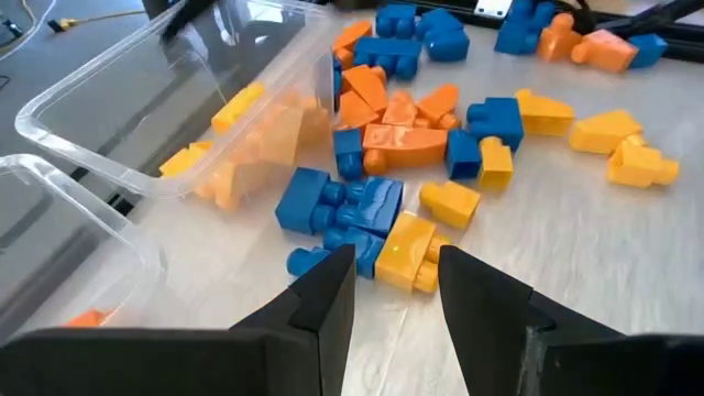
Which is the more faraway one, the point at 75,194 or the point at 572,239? The point at 572,239 sits farther back.
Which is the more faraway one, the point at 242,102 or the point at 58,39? The point at 58,39 sits farther back.
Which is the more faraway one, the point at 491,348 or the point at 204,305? The point at 204,305 sits farther back.
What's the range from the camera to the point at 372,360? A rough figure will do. I'd estimate 12 in.
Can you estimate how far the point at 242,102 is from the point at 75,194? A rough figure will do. About 9 in apart.
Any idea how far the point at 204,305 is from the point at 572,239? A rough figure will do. About 15 in.
